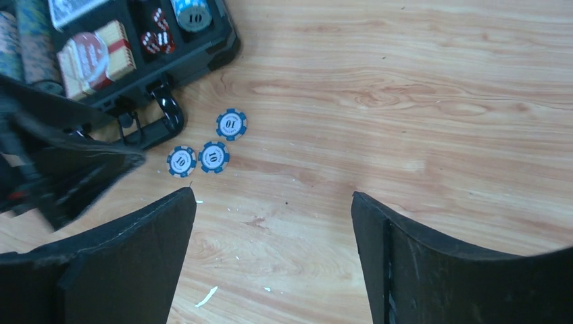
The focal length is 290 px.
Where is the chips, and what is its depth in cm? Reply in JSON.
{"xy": [214, 156], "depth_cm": 34.4}
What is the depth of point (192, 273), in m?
0.328
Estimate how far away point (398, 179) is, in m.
0.296
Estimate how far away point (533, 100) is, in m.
0.281
